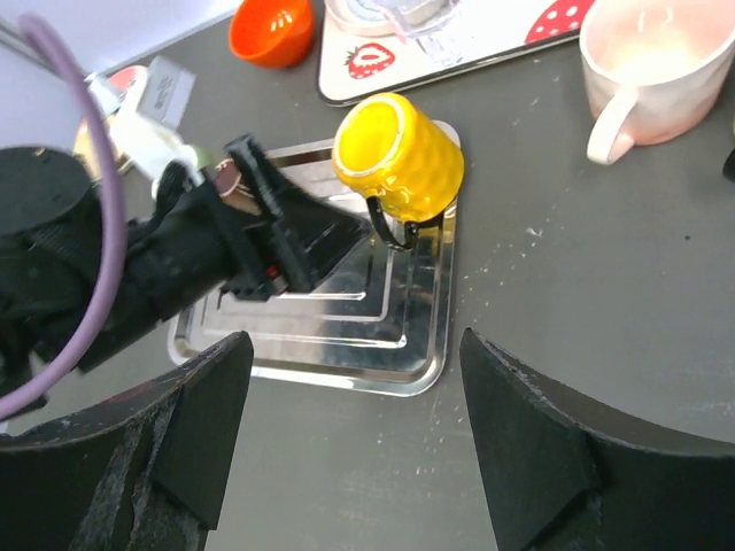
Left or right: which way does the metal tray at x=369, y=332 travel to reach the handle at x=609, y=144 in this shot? right
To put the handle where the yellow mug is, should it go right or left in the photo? left
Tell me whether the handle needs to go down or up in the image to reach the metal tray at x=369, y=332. down
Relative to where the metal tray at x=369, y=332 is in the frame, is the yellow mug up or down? up
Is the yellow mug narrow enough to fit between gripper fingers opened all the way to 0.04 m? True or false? False
